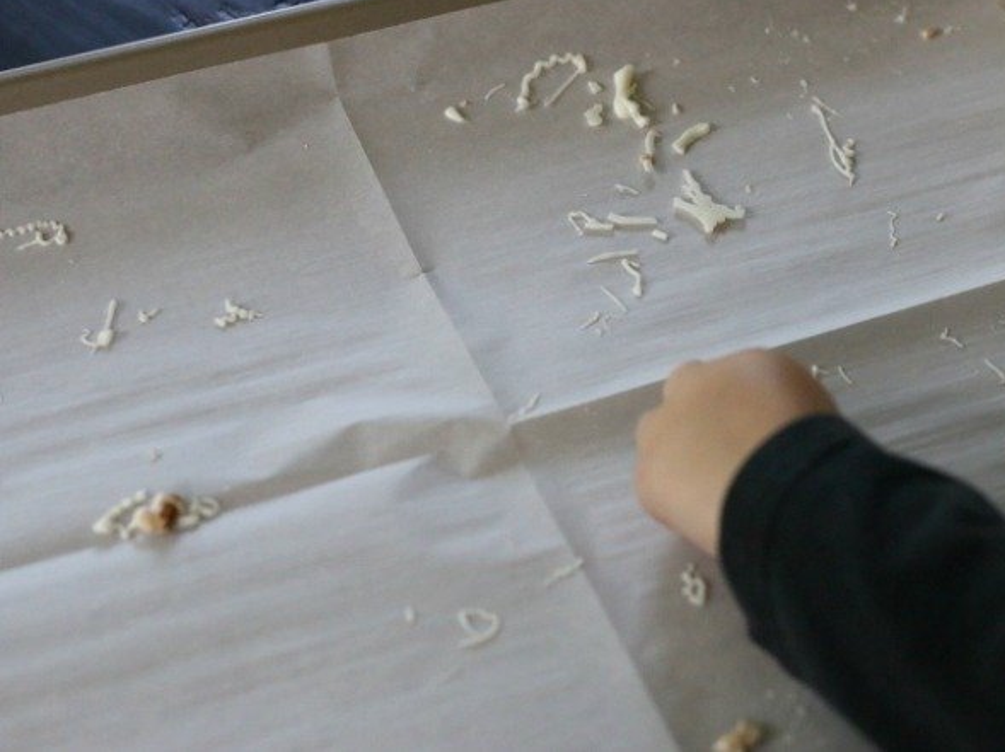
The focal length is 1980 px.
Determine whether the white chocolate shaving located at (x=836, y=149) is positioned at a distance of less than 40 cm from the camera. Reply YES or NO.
NO.
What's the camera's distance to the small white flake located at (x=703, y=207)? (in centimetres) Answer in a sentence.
Measured from the camera, the small white flake located at (x=703, y=207) is 68.8 cm away.
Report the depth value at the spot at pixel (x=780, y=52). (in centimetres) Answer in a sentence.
The distance from the camera to the spot at pixel (x=780, y=52) is 74.2 cm.
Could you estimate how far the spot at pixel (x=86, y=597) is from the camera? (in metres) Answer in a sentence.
The distance between the lens and the spot at pixel (x=86, y=597) is 0.598 m.
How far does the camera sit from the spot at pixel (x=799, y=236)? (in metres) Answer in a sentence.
From the lens, the spot at pixel (x=799, y=236) is about 0.686 m away.
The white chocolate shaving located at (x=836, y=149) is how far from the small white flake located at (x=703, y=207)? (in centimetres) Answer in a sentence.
Measured in 3D, the distance from the small white flake located at (x=703, y=207) to the white chocolate shaving located at (x=836, y=149) is 5.8 cm.
